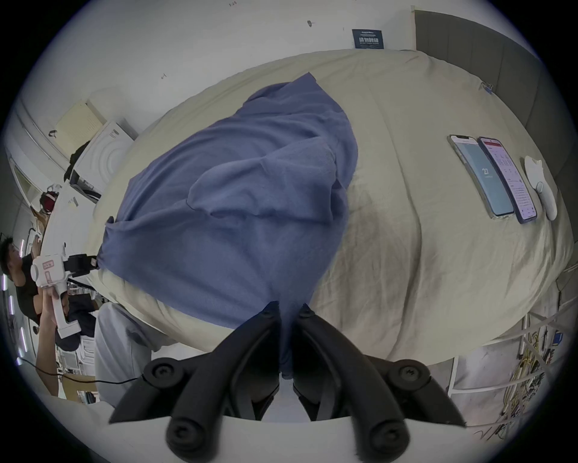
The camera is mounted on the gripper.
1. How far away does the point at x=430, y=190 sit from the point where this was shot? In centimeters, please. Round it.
around 15 centimeters
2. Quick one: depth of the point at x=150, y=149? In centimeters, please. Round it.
around 48 centimeters
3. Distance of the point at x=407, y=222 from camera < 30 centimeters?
yes
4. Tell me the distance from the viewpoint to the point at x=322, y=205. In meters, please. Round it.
around 0.16 meters
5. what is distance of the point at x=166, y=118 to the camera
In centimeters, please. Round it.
around 69 centimeters
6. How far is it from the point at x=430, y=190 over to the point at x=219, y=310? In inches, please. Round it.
around 11 inches
